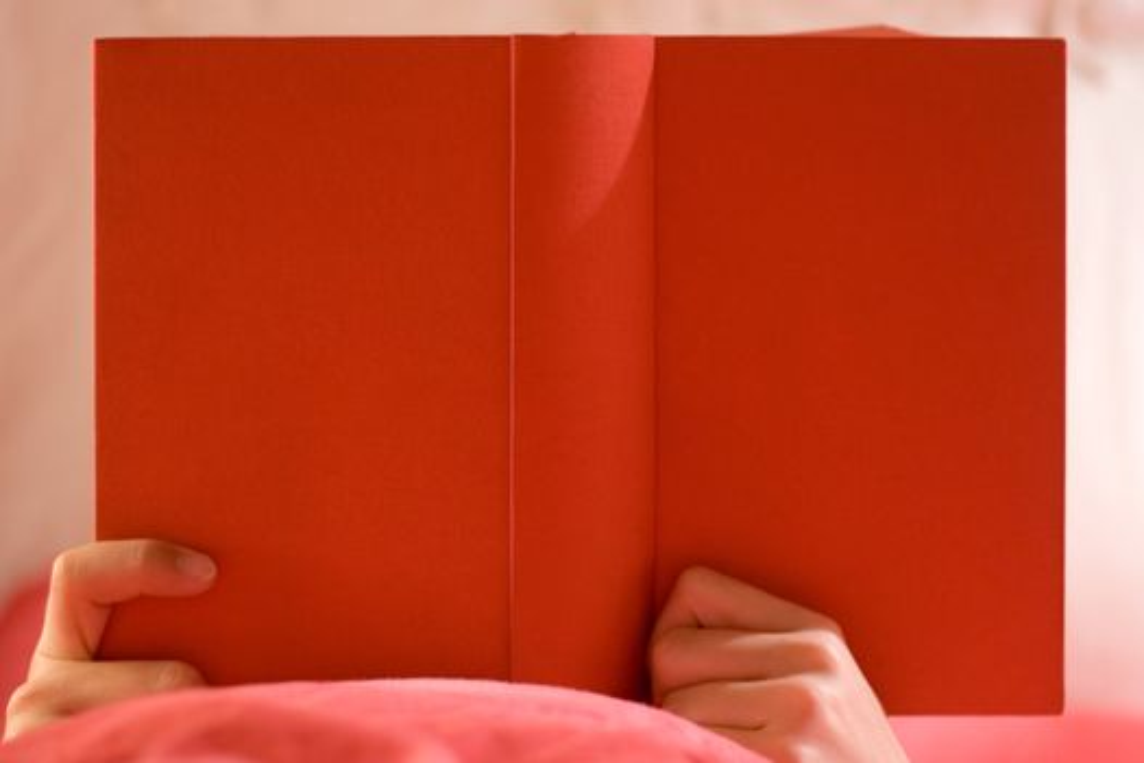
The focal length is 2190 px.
the spot at pixel (558, 46) distance to camera (cm)	69.6
point-to-point distance the spot at pixel (883, 70)–the book spine at (582, 362) (cm)	13.8
d(the red book at (587, 349), the spot at pixel (683, 299)) (cm)	4.0
